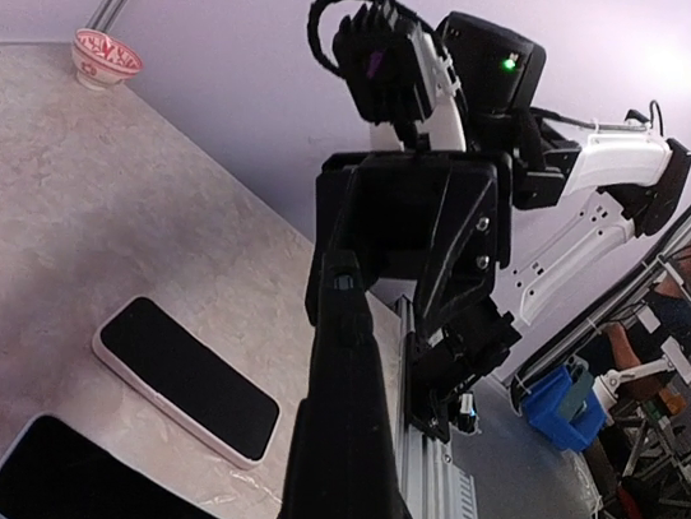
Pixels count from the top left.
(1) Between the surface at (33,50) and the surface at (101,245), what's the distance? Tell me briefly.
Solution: The distance of the surface at (33,50) from the surface at (101,245) is about 0.398 metres.
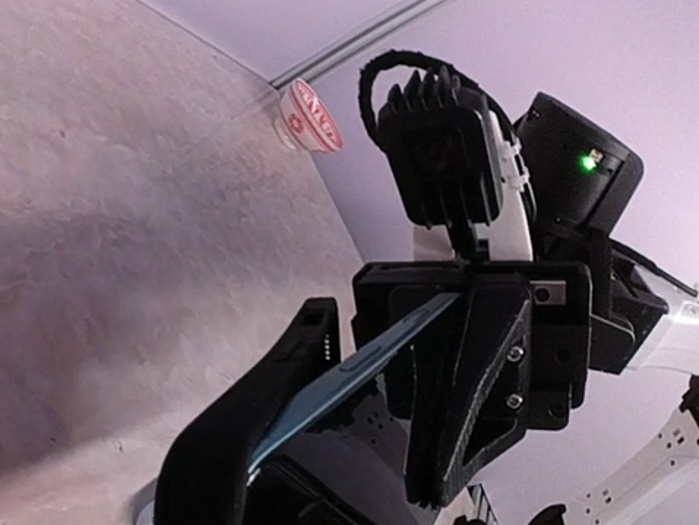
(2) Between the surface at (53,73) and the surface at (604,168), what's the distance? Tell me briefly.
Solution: The distance of the surface at (53,73) from the surface at (604,168) is about 0.335 metres.
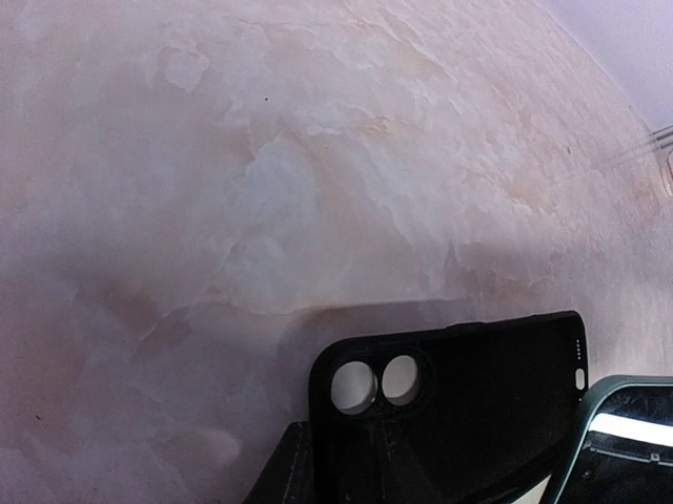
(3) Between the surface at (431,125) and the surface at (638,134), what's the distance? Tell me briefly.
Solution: The distance of the surface at (431,125) from the surface at (638,134) is about 0.483 metres.
